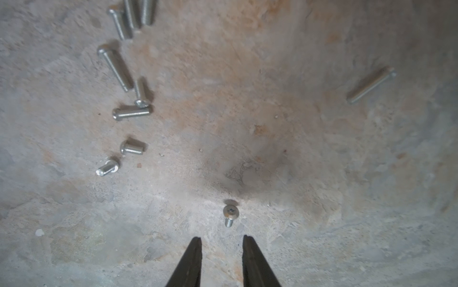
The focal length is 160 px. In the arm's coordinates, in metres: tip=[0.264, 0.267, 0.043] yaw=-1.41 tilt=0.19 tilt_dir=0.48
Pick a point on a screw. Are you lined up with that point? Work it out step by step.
Screw: at (229, 210)
Where the gripper would land: (225, 211)
Offset right in the image ≈ 0.003 m
Offset up in the image ≈ 0.001 m
Image right, in the arm's axes = (cos(yaw), sin(yaw)) = (cos(-1.41), sin(-1.41)) = (0.160, -0.987)
Image up, in the arm's axes = (-sin(yaw), cos(yaw)) = (0.987, 0.160)
Move = offset right × image right + offset up × image up = 0.003 × (0.160, -0.987) + 0.001 × (0.987, 0.160) = (0.001, -0.003) m
New position = tip + move = (0.264, 0.267) + (0.001, -0.003) = (0.265, 0.264) m
Length of the move = √(0.001² + (-0.003)²) = 0.003 m
Lined up (within 0.02 m)? 0.003 < 0.02, so yes
